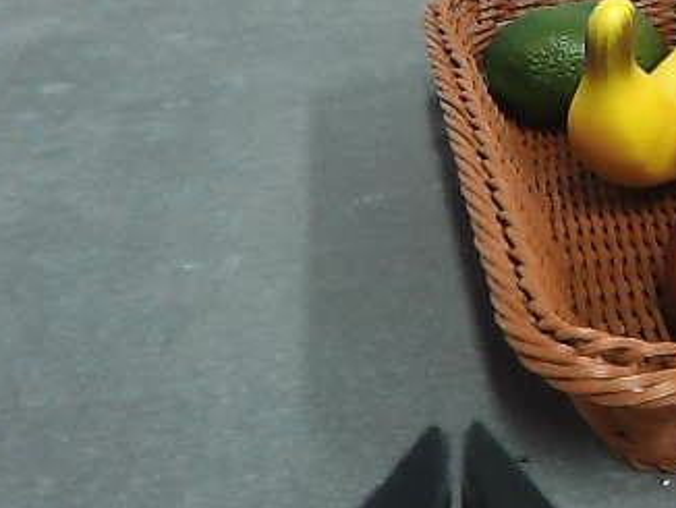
Distance of the green avocado at x=548, y=57 from the lens (mm)? A rough figure will do.
402
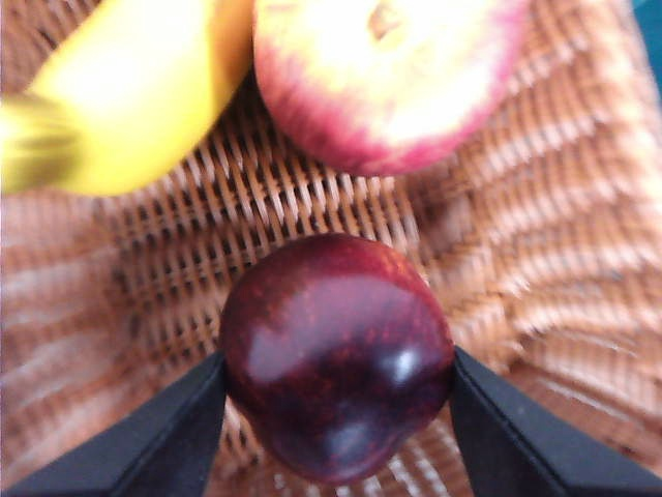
Distance of the spot at x=559, y=49 from the lens (mm)? A rough figure will do.
132
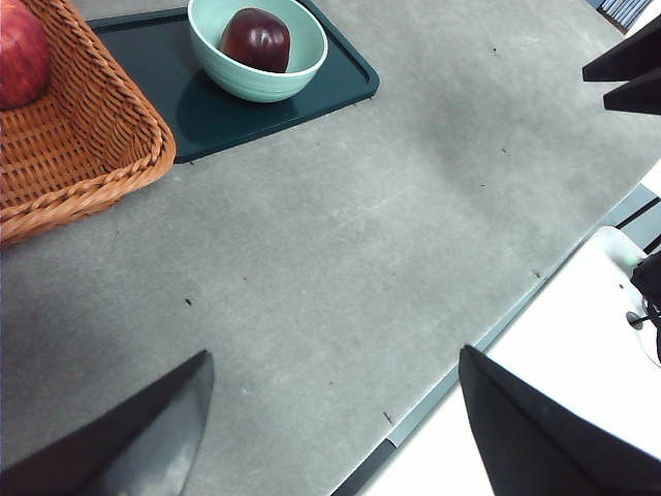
Distance of the plum at x=259, y=39 from the lens (mm)? A rough figure will do.
394
